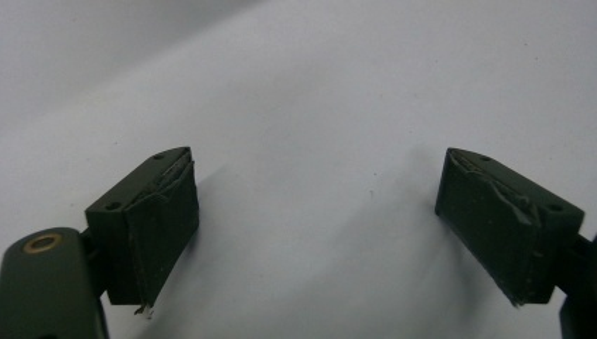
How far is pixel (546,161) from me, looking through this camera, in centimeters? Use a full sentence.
The z-distance from the camera to pixel (546,161) is 11.2 cm.

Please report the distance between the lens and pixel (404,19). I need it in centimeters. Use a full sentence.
In camera coordinates, pixel (404,19) has a depth of 14.3 cm.

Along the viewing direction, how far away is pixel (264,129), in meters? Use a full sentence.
Looking through the camera, pixel (264,129) is about 0.115 m away.

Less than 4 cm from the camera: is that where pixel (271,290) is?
No.

